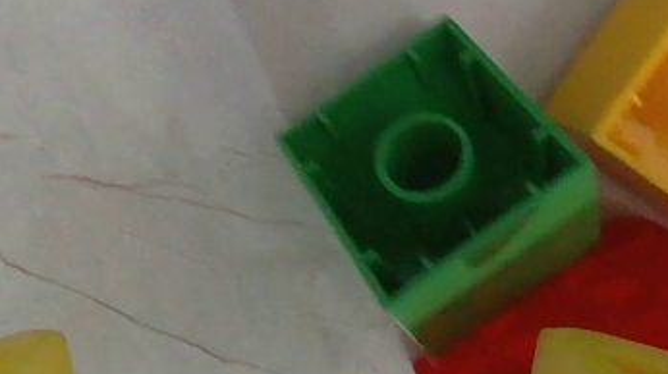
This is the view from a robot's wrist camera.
> Told to pick the object farther left in the photo, which should the robot choose: the green brick seen at [450, 187] or the red lego seen at [661, 290]? Format: JSON
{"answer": "the green brick"}
> If a cloth were dragged sideways across the view toward the left, which would be the final one it met, the red lego seen at [661, 290] or the green brick seen at [450, 187]? Format: JSON
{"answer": "the green brick"}
